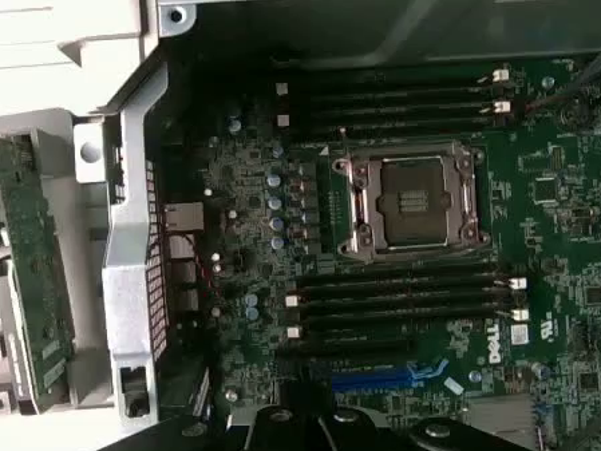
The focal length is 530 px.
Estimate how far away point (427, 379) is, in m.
0.36
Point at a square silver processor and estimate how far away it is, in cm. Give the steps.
Location: (411, 194)
Endpoints: (351, 208), (476, 195)
Size in the image = sqrt((476 - 351)^2 + (208 - 195)^2) = 126 px
Actual size: about 8.5 cm
Depth = focal length * actual size / size in the image = 530 * 8.5 / 126 = 35.8 cm
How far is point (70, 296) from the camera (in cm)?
36.4
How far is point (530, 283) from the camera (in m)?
0.36
